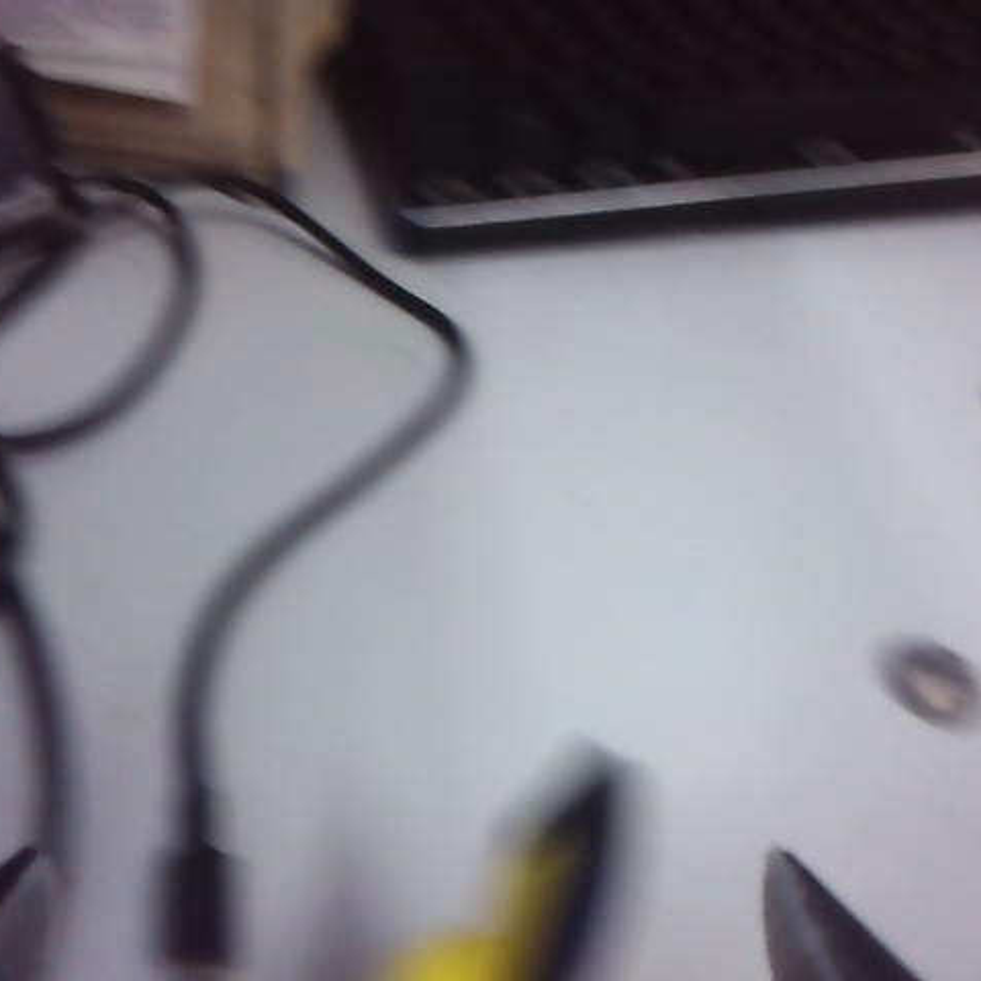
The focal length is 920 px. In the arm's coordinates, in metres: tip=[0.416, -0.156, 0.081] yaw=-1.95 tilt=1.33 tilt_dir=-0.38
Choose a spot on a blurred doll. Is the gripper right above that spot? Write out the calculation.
Blurred doll: pixel (530, 890)
Where the gripper would land: (406, 920)
Gap right in the image ~ 0.013 m
Gap up in the image ~ -0.001 m
Image right, in the arm's axes = (cos(yaw), sin(yaw)) = (cos(-1.95), sin(-1.95)) = (-0.370, -0.929)
Image up, in the arm's axes = (-sin(yaw), cos(yaw)) = (0.929, -0.370)
Move = gap right * image right + gap up * image up = 0.013 * (-0.370, -0.929) + (-0.001) * (0.929, -0.370) = (-0.006, -0.012) m
New position = tip + move = (0.416, -0.156) + (-0.006, -0.012) = (0.410, -0.168) m
Distance to move = sqrt((-0.006)**2 + (-0.012)**2) = 0.013 m
Lined up (within 0.02 m)? 0.013 < 0.02, so yes
